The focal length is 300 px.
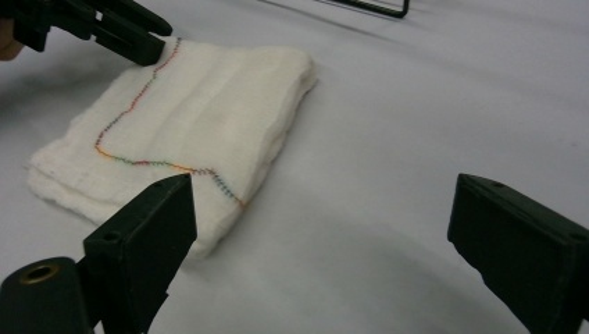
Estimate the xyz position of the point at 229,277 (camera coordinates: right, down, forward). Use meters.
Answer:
(-0.028, 0.049, 0.133)

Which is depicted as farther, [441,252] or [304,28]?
[304,28]

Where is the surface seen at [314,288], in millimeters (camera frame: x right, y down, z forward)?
(9, 50, 124)

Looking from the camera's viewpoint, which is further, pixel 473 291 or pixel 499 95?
pixel 499 95

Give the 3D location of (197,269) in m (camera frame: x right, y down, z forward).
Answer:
(-0.044, 0.047, 0.138)

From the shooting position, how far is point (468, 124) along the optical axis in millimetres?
156

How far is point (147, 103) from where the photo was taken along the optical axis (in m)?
0.19

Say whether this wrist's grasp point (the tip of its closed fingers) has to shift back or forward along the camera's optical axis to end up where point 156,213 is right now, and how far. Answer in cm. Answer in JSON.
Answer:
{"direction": "back", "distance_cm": 4.2}

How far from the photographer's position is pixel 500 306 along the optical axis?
0.11 m

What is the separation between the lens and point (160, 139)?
0.16 metres

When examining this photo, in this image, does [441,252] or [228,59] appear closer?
[441,252]

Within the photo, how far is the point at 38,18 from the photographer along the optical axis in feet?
0.59

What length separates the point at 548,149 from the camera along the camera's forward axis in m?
0.14

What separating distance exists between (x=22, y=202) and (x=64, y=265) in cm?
17.1

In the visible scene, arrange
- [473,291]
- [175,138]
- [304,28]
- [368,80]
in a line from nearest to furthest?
[473,291]
[175,138]
[368,80]
[304,28]

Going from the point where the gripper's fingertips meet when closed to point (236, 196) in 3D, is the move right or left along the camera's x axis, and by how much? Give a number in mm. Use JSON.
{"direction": "left", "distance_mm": 35}

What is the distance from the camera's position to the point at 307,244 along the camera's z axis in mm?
135

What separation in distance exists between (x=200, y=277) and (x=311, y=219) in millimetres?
57

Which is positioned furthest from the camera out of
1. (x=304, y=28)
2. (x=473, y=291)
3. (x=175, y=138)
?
(x=304, y=28)

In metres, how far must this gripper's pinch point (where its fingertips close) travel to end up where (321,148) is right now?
0.06

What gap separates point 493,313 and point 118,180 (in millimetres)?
177

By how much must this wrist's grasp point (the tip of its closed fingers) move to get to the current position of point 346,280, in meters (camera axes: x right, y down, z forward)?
(0.013, 0.040, 0.011)

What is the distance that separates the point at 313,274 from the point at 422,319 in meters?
0.04

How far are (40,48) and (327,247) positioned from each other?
0.22 m

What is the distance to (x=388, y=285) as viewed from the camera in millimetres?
120

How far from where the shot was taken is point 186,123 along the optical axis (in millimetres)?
166

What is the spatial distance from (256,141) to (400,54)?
0.379ft
